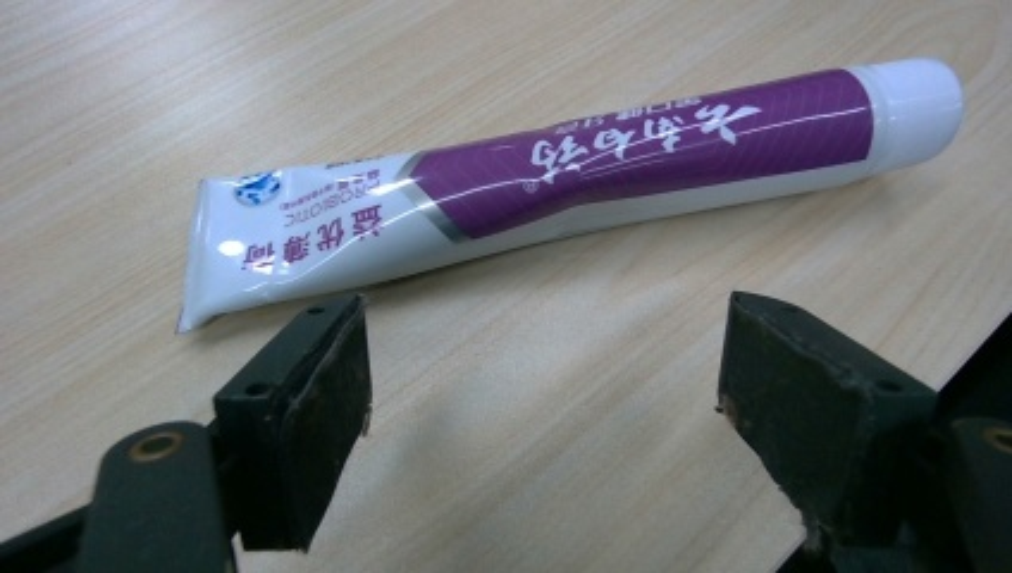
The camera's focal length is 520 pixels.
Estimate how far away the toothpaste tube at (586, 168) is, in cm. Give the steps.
Physical span ≈ 19.7 cm
Edges: (190, 256), (957, 86)
Span in pixels = √((957 − 190)² + (256 − 86)²) = 786 px
Distance = focal length × physical span ÷ span in pixels = 520 × 19.7 ÷ 786 = 13.0 cm
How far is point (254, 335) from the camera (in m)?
0.137
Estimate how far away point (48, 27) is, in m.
0.199
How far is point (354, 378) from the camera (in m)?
0.090
